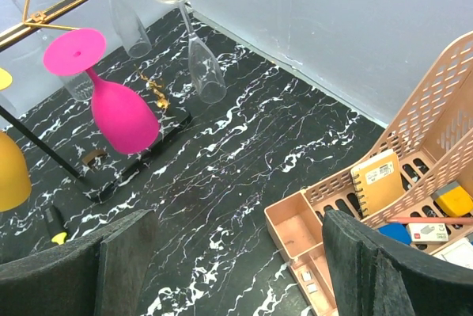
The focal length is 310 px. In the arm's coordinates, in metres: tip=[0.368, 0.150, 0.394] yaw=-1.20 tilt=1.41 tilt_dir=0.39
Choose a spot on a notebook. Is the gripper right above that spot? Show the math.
Notebook: at (376, 177)
Spot straight below the gripper: (272, 315)
Offset right in the picture ≈ 0.176 m
Offset up in the picture ≈ 0.184 m
Picture right, in the arm's axes = (cos(yaw), sin(yaw)) = (cos(-1.20), sin(-1.20)) = (0.362, -0.932)
Picture up, in the arm's axes = (-sin(yaw), cos(yaw)) = (0.932, 0.362)
Move = offset right × picture right + offset up × picture up = 0.176 × (0.362, -0.932) + 0.184 × (0.932, 0.362) = (0.235, -0.097) m
Goal = tip + move = (0.368, 0.150) + (0.235, -0.097) = (0.603, 0.053) m
Length of the move = √(0.235² + (-0.097)²) = 0.254 m
Lined up (within 0.02 m)? 0.254 ≥ 0.02, so no
